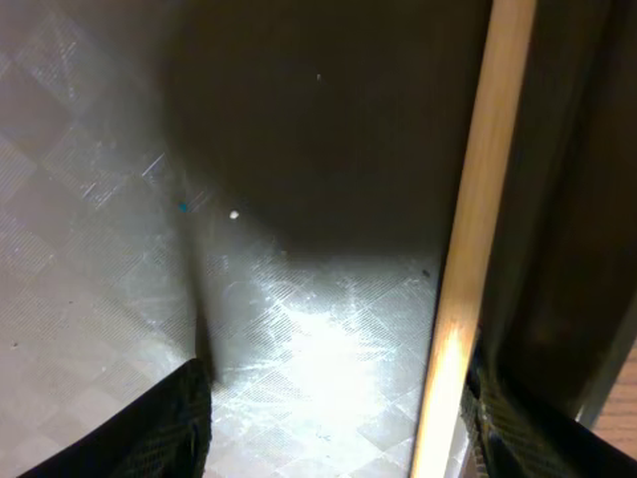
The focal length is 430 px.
Range to pixel 633,310, in inches? No need to be exact. -> 3
ok so pixel 412,323 and pixel 562,28, which one is further away from the camera in this shot -> pixel 412,323
between pixel 136,199 and pixel 23,401 which is further from camera -> pixel 23,401
Now find how far pixel 396,193 is from pixel 412,323. (Unit: inches) No need to be exact. -> 1
So how far away from us is pixel 406,452 in this picture, in inches? No need to be exact. -> 4
How far does pixel 396,193 lie from the point of view of this shot, in inches? No need to be exact. -> 3
